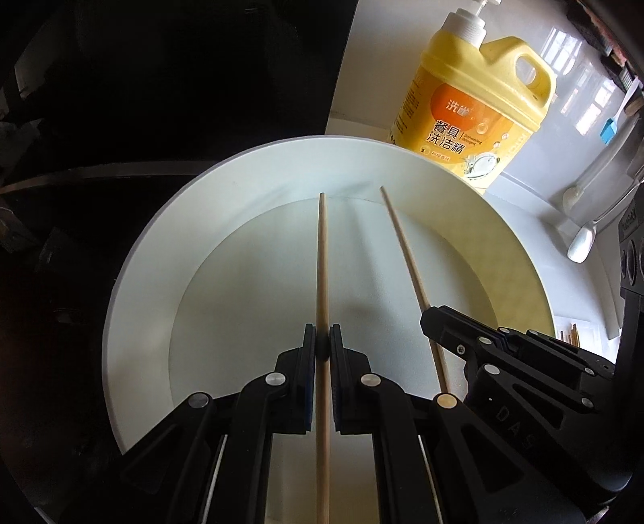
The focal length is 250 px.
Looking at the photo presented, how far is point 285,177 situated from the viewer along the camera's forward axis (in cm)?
16.6

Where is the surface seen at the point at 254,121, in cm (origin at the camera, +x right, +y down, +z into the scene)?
(-6.0, -13.0, 18.3)

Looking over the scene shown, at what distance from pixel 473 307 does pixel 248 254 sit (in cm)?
18.7

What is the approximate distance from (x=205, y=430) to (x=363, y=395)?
5.1cm

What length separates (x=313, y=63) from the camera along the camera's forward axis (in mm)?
135

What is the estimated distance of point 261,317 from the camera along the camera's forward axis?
0.490ft

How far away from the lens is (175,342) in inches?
5.13

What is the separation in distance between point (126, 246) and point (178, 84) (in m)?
0.151

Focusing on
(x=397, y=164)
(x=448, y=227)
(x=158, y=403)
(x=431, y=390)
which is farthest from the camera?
(x=448, y=227)

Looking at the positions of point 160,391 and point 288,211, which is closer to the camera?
point 160,391

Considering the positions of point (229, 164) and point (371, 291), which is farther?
point (371, 291)

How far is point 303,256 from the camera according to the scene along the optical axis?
0.566 ft

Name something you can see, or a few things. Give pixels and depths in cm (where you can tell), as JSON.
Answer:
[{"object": "chopstick", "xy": [322, 262]}, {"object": "round white bin", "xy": [133, 282], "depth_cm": 9.5}, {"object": "yellow dish detergent bottle", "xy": [475, 101], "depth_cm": 13.4}, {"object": "blue brush", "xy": [610, 131]}]

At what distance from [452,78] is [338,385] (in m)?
0.207

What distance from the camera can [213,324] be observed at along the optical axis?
14.1cm

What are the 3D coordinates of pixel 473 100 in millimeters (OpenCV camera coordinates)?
(119, -134, 133)

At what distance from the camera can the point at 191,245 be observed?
0.138m

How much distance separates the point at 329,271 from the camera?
17.2cm
